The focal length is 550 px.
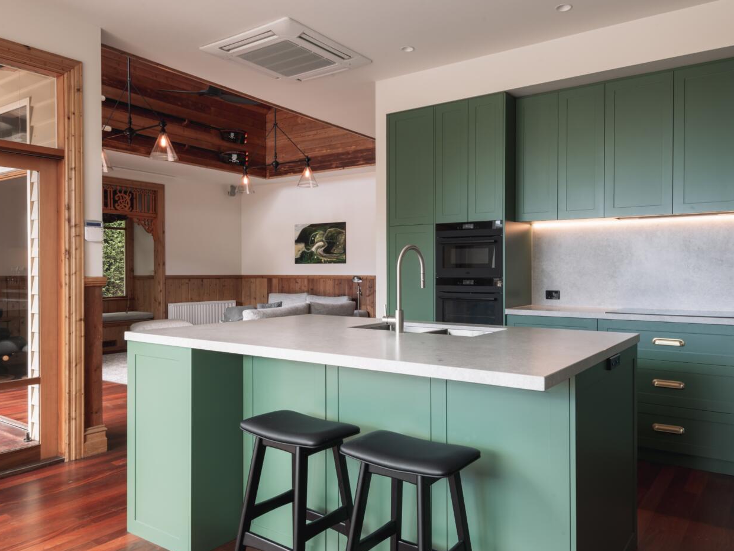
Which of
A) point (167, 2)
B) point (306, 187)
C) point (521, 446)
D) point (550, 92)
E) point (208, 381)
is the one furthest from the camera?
point (306, 187)

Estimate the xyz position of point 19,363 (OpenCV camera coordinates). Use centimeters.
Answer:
(-209, 53, 344)

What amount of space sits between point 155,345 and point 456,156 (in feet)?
8.85

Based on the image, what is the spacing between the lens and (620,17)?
3399 mm

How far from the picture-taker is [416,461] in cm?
155

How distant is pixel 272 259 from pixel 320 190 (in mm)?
1551

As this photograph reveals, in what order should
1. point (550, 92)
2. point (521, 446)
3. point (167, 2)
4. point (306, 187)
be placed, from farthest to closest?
point (306, 187)
point (550, 92)
point (167, 2)
point (521, 446)

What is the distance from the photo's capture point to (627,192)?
3.65m

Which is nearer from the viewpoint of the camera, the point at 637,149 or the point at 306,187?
the point at 637,149

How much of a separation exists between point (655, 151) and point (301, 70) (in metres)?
2.57

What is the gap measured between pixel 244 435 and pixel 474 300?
2.20 meters

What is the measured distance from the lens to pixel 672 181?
11.4 feet

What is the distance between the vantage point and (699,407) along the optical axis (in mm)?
3162

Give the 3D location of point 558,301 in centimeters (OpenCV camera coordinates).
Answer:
(150, 20, 424)

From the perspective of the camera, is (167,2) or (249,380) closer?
(249,380)

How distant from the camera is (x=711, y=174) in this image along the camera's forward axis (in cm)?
334

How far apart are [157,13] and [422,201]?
221 centimetres

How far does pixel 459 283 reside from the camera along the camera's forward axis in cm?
422

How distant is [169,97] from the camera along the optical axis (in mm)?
7750

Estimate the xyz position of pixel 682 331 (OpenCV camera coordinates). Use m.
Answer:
(1.88, 0.34, 3.20)

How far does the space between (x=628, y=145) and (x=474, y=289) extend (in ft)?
4.76

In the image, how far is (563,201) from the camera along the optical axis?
3.92m

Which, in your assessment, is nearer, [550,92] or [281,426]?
[281,426]
